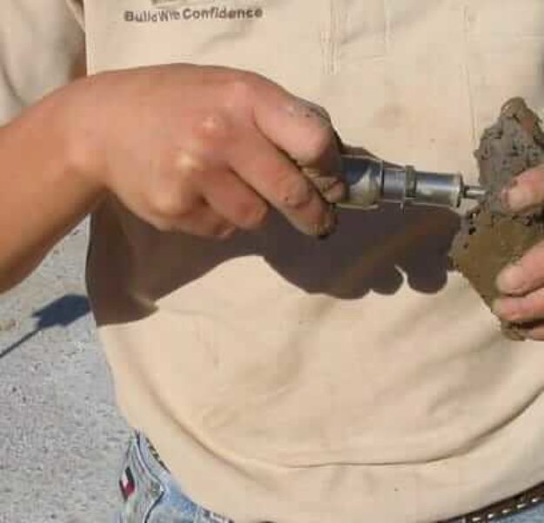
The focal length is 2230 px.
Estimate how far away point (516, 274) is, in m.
1.111
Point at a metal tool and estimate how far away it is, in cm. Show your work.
Pixel: (402, 185)
Edges: (345, 178), (484, 193)
Size in pixels = √((484 - 345)² + (193 - 178)²) = 140 px
Physical size ≈ 6.6 cm
Depth = focal length · physical size / size in pixels = 2230 · 6.6 / 140 = 105.1 cm
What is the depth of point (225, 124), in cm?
104.2
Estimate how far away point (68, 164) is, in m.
1.146
